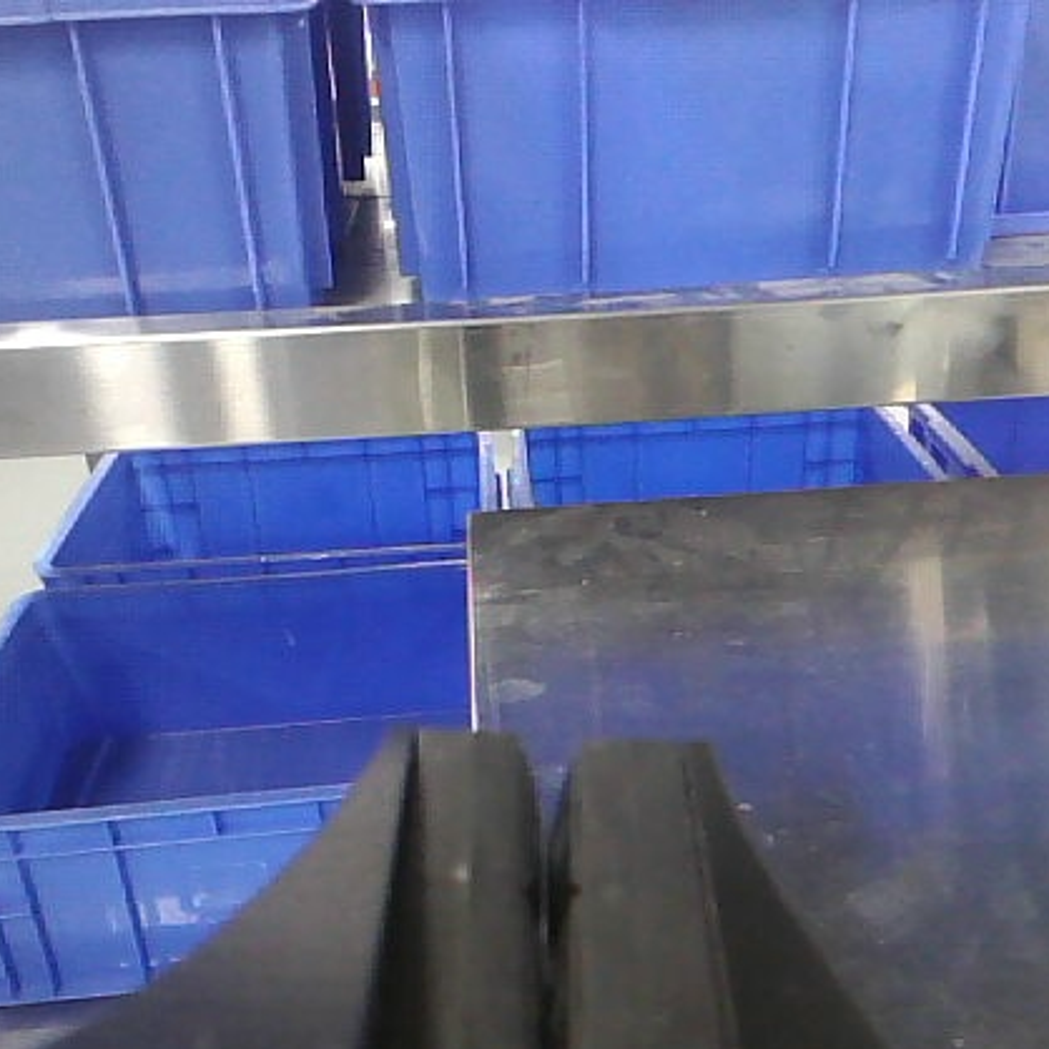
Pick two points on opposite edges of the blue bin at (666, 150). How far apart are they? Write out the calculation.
Real size ≈ 31.5 cm
Endpoints: (390, 150), (1002, 150)
Size in pixels = 1002 - 390 = 612 px
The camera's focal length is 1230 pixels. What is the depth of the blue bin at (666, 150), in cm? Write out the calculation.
Distance = focal length * real size / size in pixels = 1230 * 31.5 / 612 = 63.3 cm
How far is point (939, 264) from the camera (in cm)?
66.5
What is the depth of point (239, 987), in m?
0.074
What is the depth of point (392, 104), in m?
0.617
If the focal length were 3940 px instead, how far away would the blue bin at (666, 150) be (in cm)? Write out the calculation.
Distance = focal length * real size / size in pixels = 3940 * 31.5 / 612 = 202.8 cm
